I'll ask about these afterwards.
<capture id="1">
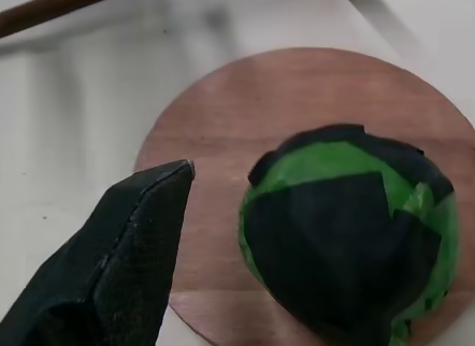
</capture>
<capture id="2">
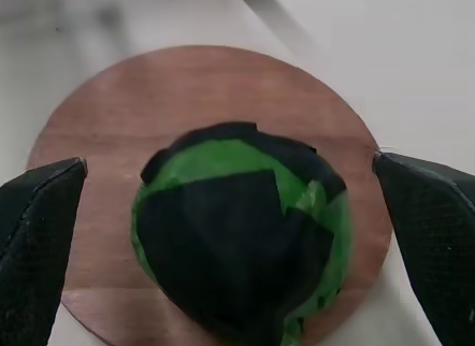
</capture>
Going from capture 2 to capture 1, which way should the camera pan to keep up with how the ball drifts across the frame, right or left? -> right
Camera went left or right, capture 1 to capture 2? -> right
